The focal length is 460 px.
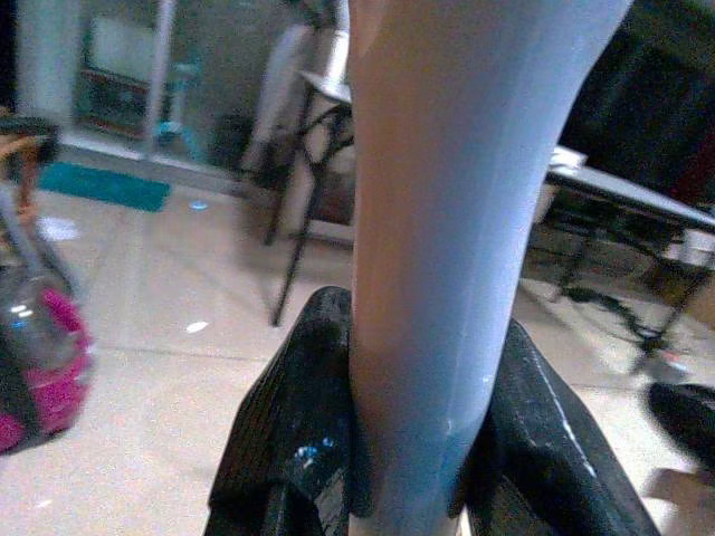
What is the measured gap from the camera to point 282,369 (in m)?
0.063

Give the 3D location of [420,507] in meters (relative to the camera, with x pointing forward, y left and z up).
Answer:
(0.066, -0.009, -0.035)

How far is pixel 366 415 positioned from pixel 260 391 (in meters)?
0.015

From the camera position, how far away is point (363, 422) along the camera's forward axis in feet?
0.206

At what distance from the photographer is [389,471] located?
64 mm

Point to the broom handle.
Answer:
(448, 225)

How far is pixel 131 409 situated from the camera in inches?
34.48

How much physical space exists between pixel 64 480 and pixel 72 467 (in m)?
0.026

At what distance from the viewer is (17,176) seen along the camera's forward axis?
899 millimetres

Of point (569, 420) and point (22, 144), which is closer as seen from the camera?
point (569, 420)

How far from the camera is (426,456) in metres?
0.062

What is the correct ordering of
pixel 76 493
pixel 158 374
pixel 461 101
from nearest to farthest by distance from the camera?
pixel 461 101 → pixel 76 493 → pixel 158 374

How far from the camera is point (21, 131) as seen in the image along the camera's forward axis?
83.5cm

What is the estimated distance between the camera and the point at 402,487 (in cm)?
6.4

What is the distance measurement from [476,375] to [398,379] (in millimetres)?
10

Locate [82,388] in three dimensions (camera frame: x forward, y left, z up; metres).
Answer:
(0.795, 0.489, -0.213)

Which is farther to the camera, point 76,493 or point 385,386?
point 76,493

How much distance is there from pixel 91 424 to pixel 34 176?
1.716 ft
